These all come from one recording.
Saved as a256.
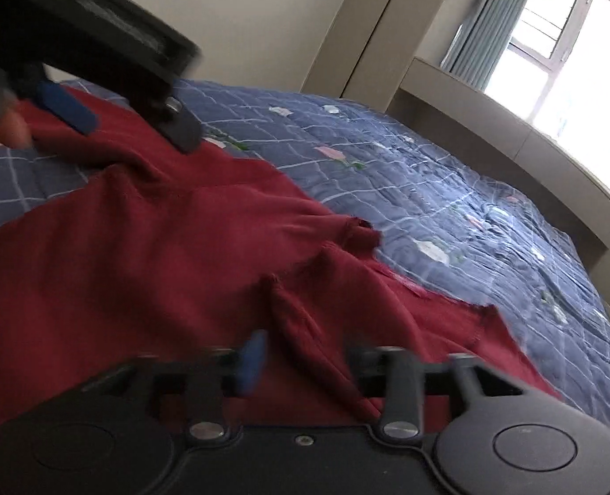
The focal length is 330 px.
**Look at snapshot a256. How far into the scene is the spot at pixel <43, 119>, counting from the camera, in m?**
0.218 m.

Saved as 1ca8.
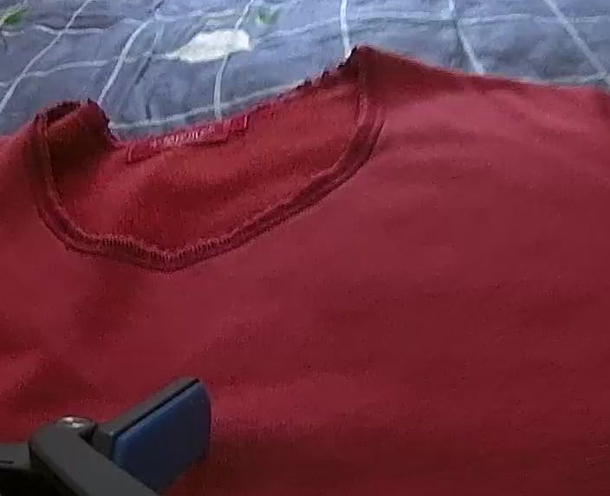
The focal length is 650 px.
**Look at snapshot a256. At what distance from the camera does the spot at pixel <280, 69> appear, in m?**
1.637 m.

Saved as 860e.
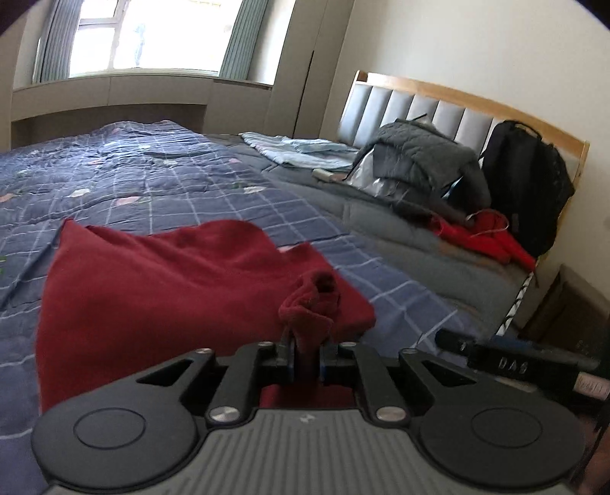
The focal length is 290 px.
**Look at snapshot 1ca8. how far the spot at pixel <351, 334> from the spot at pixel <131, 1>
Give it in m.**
0.380 m.

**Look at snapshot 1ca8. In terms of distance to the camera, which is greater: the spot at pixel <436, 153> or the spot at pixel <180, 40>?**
The spot at pixel <180, 40>.

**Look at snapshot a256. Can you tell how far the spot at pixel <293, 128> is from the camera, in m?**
0.511 m.

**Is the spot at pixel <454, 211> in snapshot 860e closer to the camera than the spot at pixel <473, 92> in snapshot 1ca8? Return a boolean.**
False

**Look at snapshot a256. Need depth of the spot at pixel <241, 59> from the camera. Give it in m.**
1.415 m.

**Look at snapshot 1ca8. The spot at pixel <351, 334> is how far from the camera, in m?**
0.186 m.

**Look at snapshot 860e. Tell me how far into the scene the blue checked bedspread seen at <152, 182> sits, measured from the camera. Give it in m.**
0.484 m.

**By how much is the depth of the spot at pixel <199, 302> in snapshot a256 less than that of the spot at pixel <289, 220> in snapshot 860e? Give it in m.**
0.304 m.

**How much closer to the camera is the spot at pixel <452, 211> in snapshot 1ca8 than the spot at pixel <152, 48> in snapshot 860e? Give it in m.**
1.245 m.

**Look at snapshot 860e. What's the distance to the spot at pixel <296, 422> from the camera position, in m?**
0.058 m.

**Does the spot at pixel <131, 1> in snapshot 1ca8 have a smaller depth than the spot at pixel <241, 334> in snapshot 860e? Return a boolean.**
False

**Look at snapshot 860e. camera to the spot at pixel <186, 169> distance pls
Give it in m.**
0.582 m.

